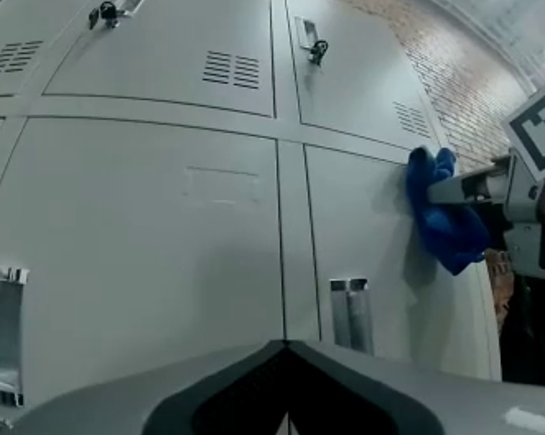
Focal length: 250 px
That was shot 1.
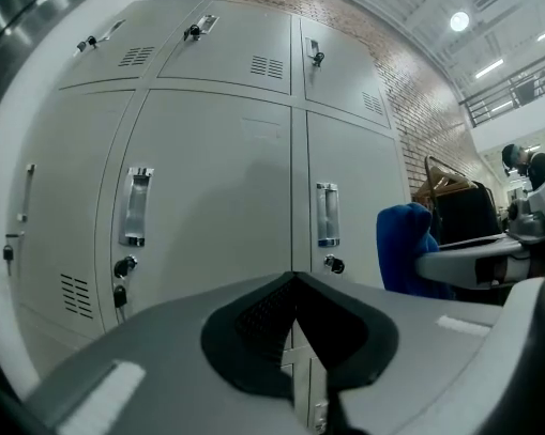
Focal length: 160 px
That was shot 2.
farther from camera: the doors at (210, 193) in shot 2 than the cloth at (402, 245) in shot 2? Yes.
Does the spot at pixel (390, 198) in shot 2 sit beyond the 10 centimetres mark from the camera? Yes.
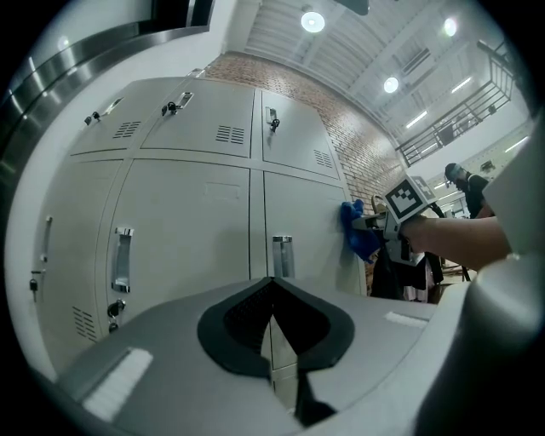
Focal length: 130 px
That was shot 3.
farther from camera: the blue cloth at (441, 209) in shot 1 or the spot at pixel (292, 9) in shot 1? spot at pixel (292, 9) in shot 1
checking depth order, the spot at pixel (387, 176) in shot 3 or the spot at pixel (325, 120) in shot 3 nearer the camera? spot at pixel (325, 120) in shot 3
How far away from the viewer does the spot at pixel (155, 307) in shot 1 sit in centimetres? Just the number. 17.0
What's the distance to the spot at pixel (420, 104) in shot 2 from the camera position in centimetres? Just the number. 127.4
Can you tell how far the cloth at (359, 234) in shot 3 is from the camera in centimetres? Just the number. 28.7
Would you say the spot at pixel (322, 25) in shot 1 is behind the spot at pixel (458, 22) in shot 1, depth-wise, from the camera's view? No.
